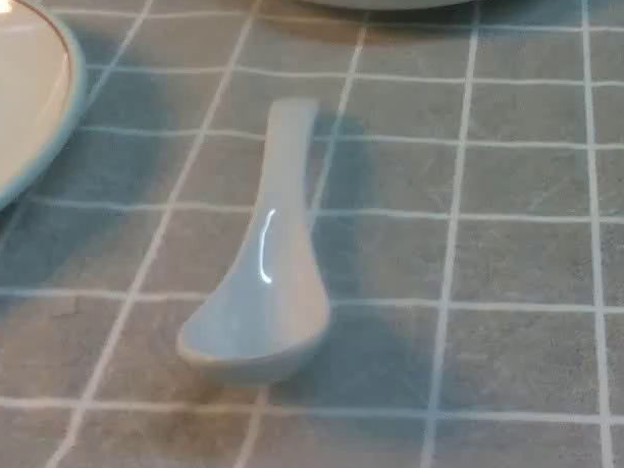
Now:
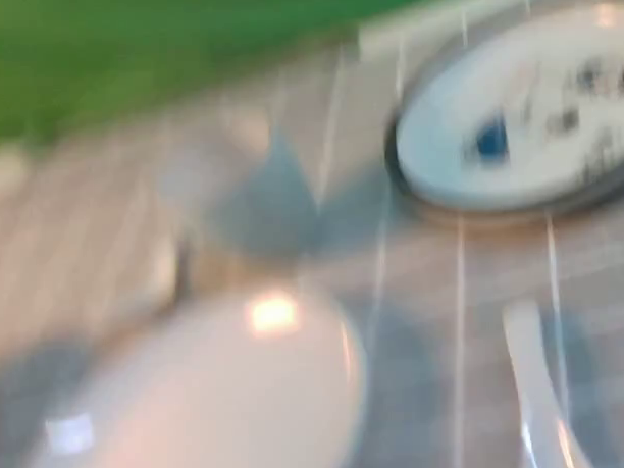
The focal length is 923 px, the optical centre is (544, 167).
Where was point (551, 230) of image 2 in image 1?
[362, 32]
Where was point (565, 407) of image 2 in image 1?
[313, 205]
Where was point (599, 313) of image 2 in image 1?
[388, 125]
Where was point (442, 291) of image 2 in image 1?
[210, 53]
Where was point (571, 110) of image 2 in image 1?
out of view
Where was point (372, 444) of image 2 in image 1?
[59, 181]
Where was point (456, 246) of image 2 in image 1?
[244, 15]
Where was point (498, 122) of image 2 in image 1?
out of view
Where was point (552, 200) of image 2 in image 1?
out of view
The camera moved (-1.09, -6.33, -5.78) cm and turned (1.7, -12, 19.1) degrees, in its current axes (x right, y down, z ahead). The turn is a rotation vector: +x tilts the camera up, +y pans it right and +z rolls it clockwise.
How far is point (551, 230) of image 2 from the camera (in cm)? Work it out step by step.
In image 1: (362, 32)
Lens distortion: small
Corrected for the turn = (362, 32) rotated by (-1.7, 12, -19.1) degrees = (526, 96)
Disparity in y = 96 - 230 = -134 px
Pixels from centre = 96 - 167 = -71 px
Depth = (focal length * move down - pixels from centre * move ahead) / disparity = (923 * (-6.33) - (-71) * (-5.78)) / (-134) = (-5842.59 - 410.38) / (-134) = -6252.97 / (-134) = 46.7 cm
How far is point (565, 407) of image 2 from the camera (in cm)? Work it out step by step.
In image 1: (313, 205)
Lens distortion: small
Corrected for the turn = (313, 205) rotated by (-1.7, 12, -19.1) degrees = (536, 271)
Disparity in y = 271 - 407 = -136 px
Pixels from centre = 271 - 167 = 104 px
Depth = (focal length * move down - pixels from centre * move ahead) / disparity = (923 * (-6.33) - 104 * (-5.78)) / (-136) = (-5842.59 - (-601.12)) / (-136) = -5241.47 / (-136) = 38.5 cm
